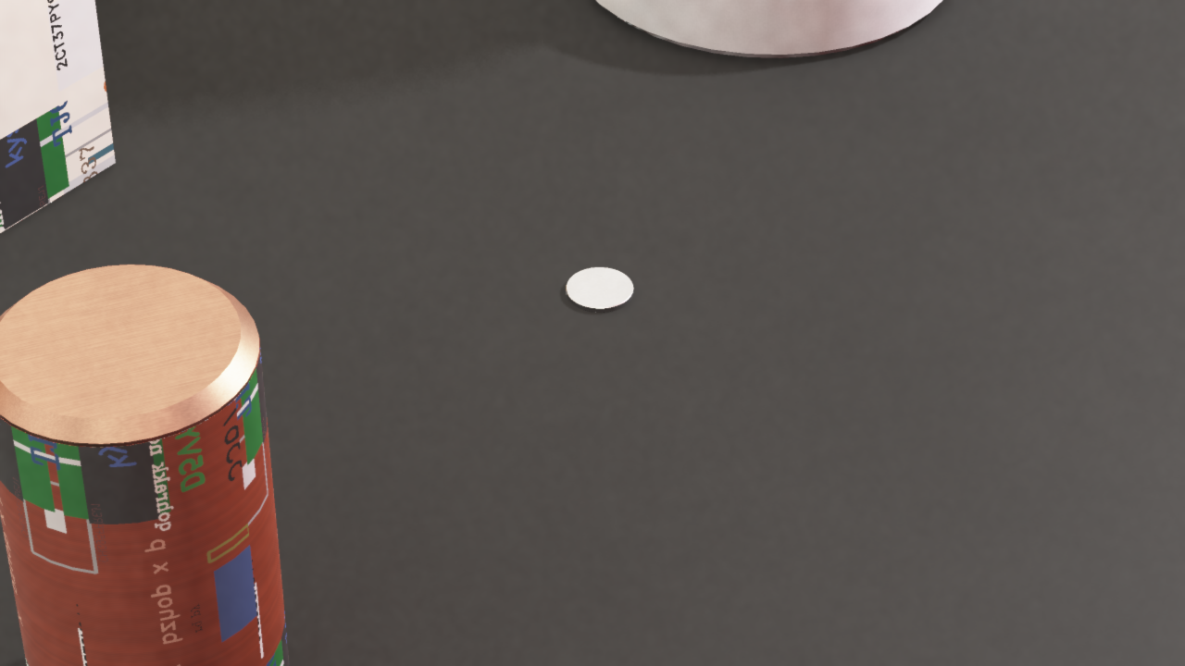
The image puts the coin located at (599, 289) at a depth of 0.852 metres.
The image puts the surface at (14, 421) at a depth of 0.621 metres.
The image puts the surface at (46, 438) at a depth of 0.617 metres.
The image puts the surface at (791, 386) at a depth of 0.818 metres.
